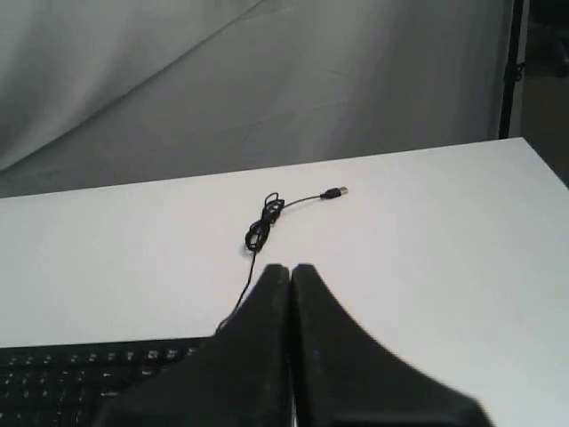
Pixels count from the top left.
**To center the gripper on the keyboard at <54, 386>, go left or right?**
Left

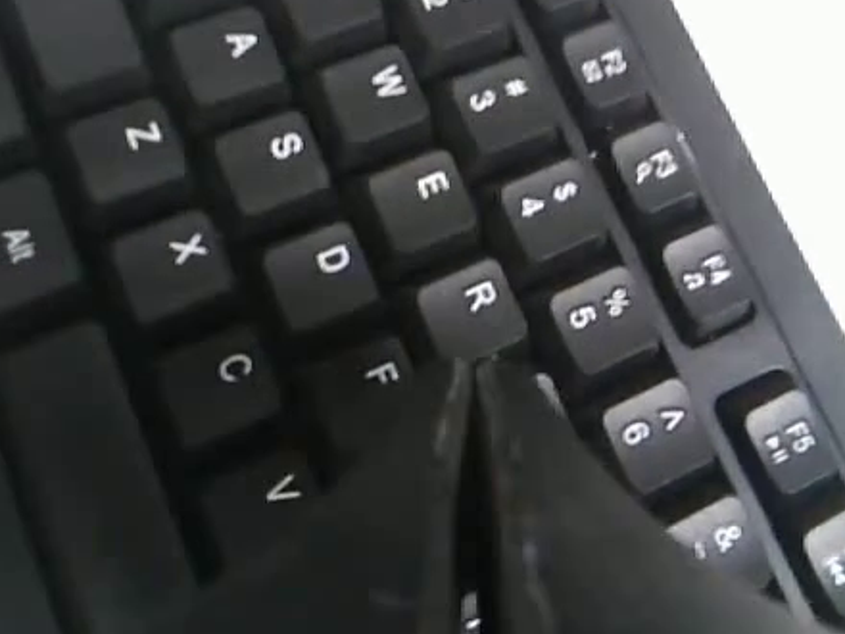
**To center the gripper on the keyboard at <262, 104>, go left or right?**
Left

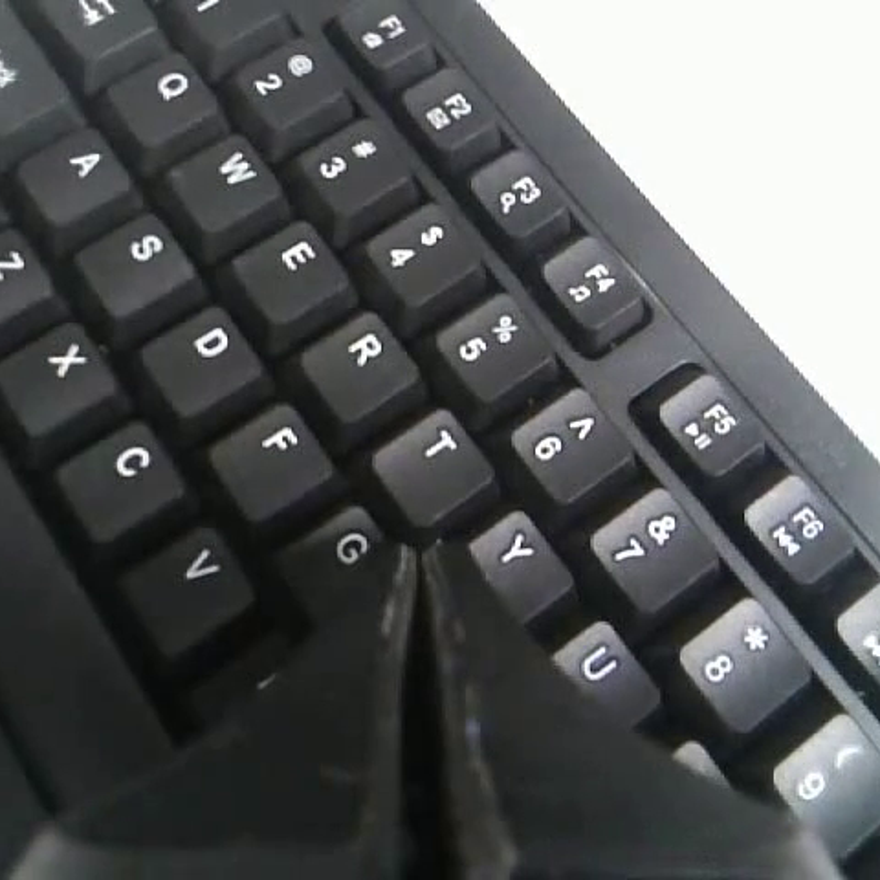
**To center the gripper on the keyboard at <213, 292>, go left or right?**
Left

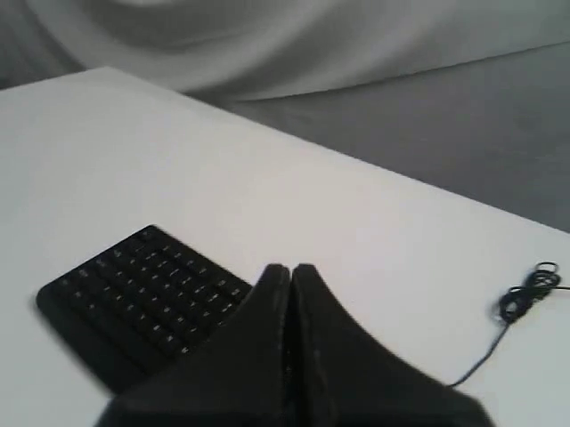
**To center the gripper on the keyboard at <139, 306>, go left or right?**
Left

